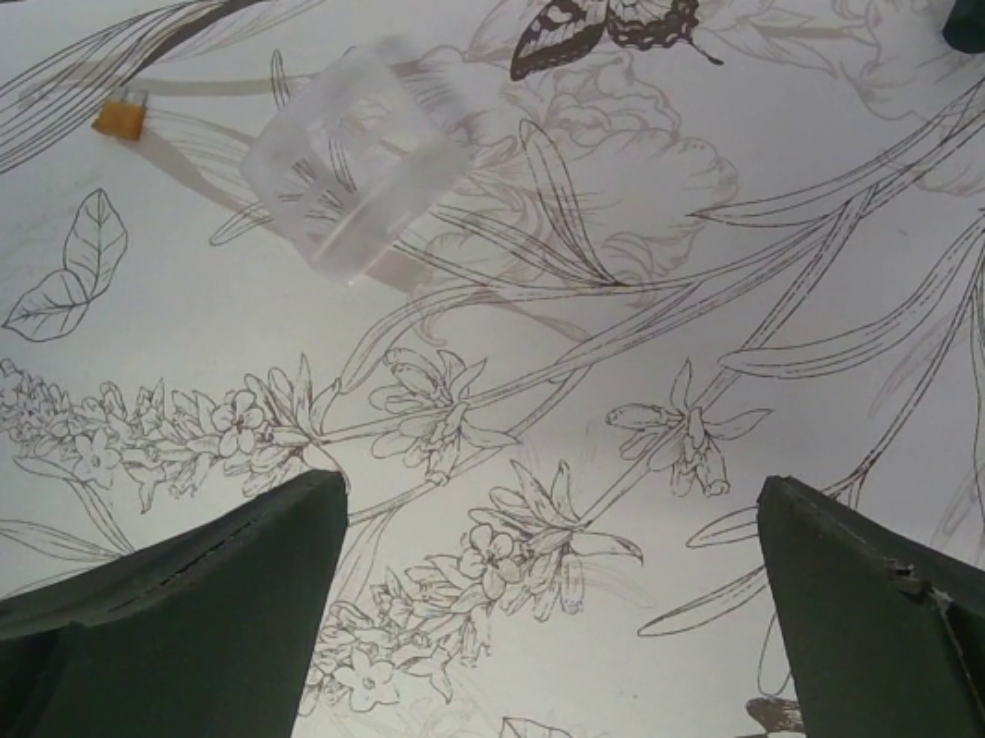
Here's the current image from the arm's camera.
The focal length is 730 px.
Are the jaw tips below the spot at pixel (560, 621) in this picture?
No.
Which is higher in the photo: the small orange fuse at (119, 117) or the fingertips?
The small orange fuse at (119, 117) is higher in the photo.
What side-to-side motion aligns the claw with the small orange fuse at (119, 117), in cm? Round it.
Compared with the fingertips, the small orange fuse at (119, 117) sits off to the side by 16 cm to the left.
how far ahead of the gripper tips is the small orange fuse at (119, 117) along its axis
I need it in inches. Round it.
The approach-axis offset between the TCP and the small orange fuse at (119, 117) is 7 in.
